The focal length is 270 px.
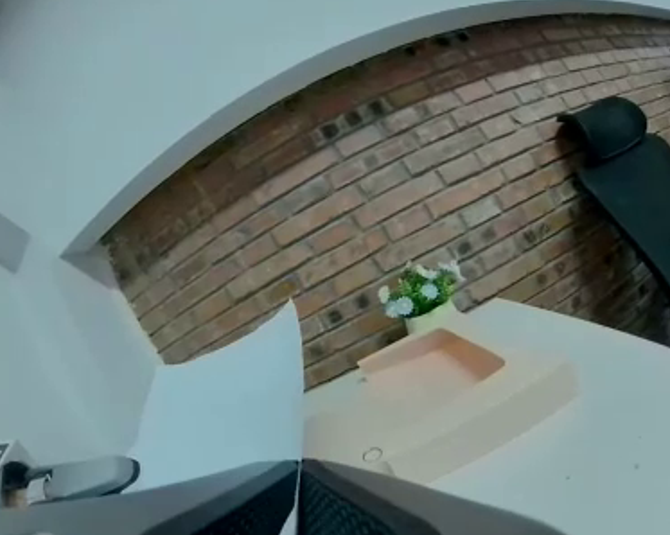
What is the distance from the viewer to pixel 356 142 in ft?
2.176

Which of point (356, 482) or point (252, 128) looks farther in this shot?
point (252, 128)

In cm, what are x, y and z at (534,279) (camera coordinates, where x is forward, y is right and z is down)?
(65.6, 52.8, 1.0)

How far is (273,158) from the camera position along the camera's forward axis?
0.663 meters

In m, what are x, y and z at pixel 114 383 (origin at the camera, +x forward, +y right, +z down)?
(0.481, -0.528, 0.256)

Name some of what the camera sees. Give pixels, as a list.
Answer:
- paper [232, 403]

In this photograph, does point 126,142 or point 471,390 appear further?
point 126,142

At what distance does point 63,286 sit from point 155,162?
0.389 metres

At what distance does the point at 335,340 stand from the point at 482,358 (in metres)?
0.373

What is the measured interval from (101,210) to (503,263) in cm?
99.0

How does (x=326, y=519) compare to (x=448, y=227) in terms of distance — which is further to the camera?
(x=448, y=227)

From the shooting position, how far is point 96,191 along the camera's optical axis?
513 millimetres

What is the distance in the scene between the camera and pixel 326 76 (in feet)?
2.162

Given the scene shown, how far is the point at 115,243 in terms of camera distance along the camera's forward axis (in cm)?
66.0

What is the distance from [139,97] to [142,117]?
61 millimetres

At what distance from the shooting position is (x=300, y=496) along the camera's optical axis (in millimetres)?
81

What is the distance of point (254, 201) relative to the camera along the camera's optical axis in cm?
66.3

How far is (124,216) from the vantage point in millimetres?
660
